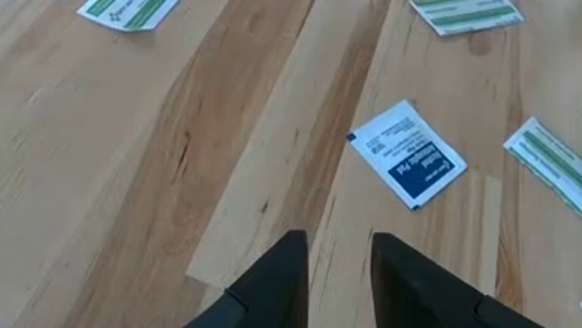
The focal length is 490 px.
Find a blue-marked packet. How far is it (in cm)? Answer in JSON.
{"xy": [415, 162], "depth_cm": 25.0}
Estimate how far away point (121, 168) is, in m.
0.201
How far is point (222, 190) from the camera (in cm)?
20.9
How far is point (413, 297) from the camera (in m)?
0.078
